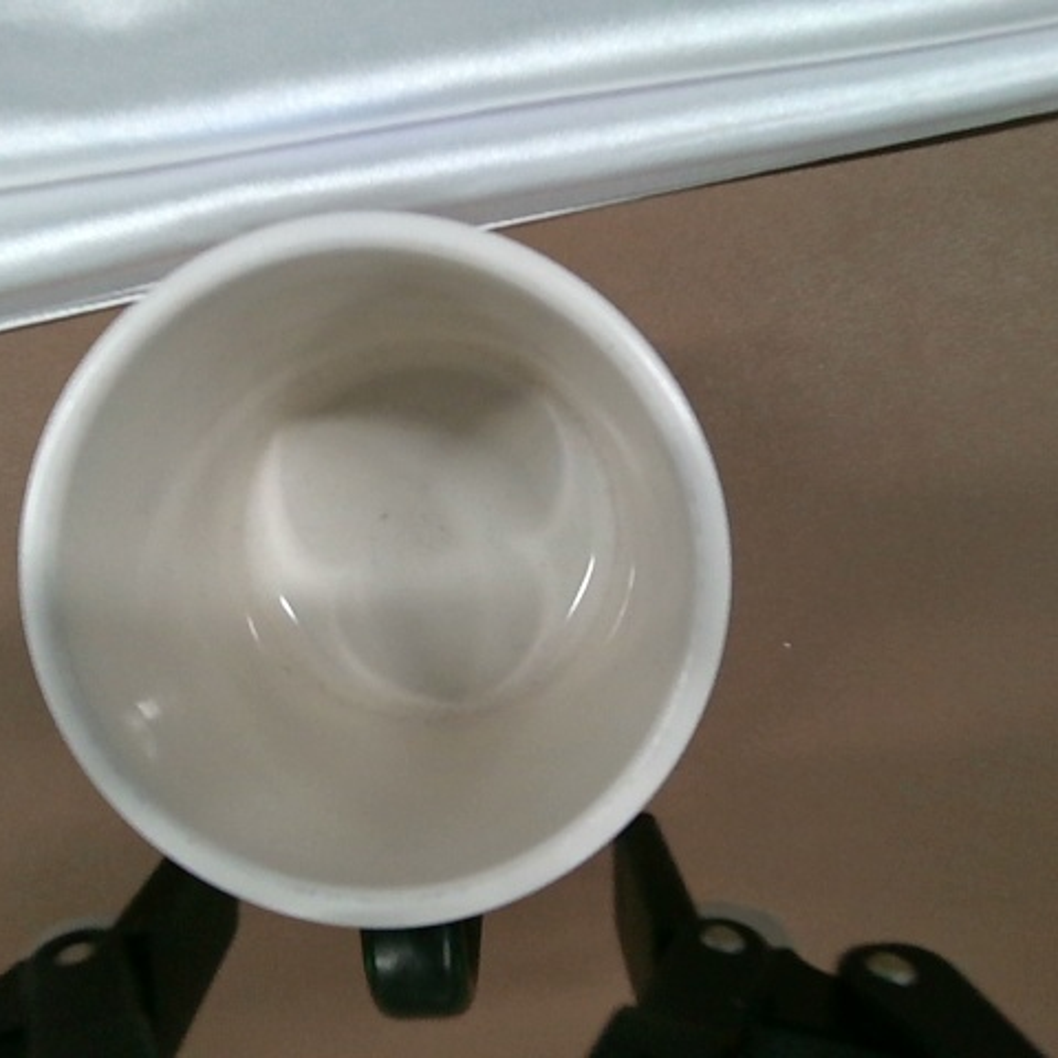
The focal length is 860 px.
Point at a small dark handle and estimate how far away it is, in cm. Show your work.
Location: (426, 966)
Opposite edges: (367, 978), (478, 965)
Apparent size = sqrt((478 - 367)^2 + (978 - 965)^2) = 112 px
Physical size: about 1.8 cm
Distance = focal length * physical size / apparent size = 860 * 1.8 / 112 = 13.8 cm
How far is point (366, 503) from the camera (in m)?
0.192
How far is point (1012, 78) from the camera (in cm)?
18.0
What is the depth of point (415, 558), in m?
0.193
